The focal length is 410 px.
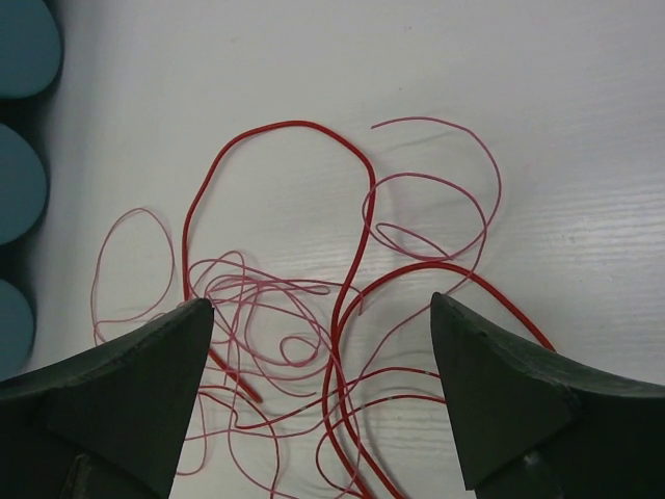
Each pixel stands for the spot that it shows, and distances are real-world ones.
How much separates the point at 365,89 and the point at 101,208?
230mm

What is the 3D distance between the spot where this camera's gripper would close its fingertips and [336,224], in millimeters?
90

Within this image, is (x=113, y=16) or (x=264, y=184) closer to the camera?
(x=264, y=184)

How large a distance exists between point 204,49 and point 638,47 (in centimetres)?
25.2

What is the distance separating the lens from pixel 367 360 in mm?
218

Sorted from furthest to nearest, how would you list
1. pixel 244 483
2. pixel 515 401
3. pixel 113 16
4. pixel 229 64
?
1. pixel 113 16
2. pixel 229 64
3. pixel 244 483
4. pixel 515 401

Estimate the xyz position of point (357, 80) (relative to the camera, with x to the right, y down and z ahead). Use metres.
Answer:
(0.013, -0.097, 0.230)

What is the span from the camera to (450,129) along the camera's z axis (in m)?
0.206

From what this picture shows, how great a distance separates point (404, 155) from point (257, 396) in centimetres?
16.5

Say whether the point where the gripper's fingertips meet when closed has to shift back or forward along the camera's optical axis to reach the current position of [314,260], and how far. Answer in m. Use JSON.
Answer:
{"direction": "forward", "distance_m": 0.087}

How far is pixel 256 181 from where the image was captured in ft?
0.844

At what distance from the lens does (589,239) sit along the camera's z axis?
0.177 meters

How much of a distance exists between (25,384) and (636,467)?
0.098m

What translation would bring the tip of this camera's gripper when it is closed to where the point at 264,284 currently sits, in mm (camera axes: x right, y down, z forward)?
(-37, 0, 101)

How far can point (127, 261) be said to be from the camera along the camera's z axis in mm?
306

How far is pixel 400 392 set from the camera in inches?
8.25

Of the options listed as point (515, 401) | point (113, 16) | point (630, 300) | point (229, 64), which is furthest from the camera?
point (113, 16)

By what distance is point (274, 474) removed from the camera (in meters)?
0.240

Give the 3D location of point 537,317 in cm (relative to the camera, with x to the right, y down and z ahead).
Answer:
(9.2, 2.9, 18.4)

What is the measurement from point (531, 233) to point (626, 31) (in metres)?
0.094

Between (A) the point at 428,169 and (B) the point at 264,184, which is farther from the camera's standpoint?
(B) the point at 264,184

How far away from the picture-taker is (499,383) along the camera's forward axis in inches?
3.41

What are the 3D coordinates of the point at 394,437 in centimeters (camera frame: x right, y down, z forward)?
(3.1, 9.5, 21.0)

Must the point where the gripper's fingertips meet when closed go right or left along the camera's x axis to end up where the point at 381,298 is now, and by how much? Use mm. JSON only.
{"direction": "right", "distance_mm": 30}

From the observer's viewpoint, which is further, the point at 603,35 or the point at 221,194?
the point at 221,194

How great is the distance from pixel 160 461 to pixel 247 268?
0.523 ft

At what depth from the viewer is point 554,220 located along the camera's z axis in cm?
18.3
